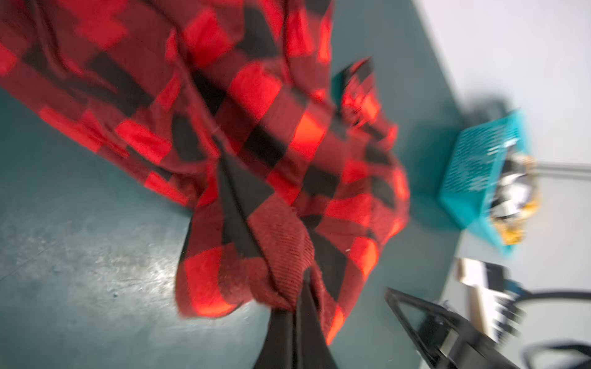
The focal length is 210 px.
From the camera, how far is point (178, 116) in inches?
7.02

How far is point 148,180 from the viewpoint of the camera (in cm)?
19.0

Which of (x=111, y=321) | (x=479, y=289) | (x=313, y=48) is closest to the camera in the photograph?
(x=111, y=321)

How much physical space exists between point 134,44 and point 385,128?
35.1 cm

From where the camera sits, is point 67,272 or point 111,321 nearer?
point 67,272

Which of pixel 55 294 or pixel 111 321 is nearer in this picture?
pixel 55 294

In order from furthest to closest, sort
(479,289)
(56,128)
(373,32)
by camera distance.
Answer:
(373,32), (479,289), (56,128)

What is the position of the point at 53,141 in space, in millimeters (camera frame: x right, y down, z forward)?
(-186, -31, 156)

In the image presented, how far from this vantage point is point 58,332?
0.176 meters

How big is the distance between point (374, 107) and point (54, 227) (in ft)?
1.306

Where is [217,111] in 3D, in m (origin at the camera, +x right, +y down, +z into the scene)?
(-0.078, -0.068, 0.206)

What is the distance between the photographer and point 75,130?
15.9 cm

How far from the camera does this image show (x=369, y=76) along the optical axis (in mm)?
326

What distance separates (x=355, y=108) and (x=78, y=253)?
35.1 cm

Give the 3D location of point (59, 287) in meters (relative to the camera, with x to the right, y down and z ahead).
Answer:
(-0.197, 0.080, 0.172)

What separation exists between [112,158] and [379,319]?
54.2cm

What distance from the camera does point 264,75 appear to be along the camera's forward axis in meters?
0.190

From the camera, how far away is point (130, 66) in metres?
0.163

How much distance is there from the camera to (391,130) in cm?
37.9

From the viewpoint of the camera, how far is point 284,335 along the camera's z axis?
0.222 feet

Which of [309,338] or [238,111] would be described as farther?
[238,111]

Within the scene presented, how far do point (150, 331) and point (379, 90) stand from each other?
1.443 ft

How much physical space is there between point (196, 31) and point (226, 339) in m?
0.319
